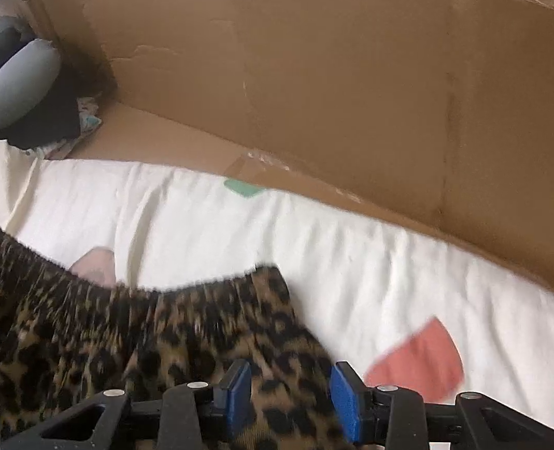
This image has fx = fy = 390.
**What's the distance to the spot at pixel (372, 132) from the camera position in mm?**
Around 274 millimeters.

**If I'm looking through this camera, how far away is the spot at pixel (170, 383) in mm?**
The depth is 216 millimeters.

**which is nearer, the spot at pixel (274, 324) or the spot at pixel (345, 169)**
The spot at pixel (274, 324) is nearer.

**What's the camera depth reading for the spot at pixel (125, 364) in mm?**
Its depth is about 231 millimeters.

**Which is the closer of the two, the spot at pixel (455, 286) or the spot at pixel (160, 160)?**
Pretty sure it's the spot at pixel (455, 286).

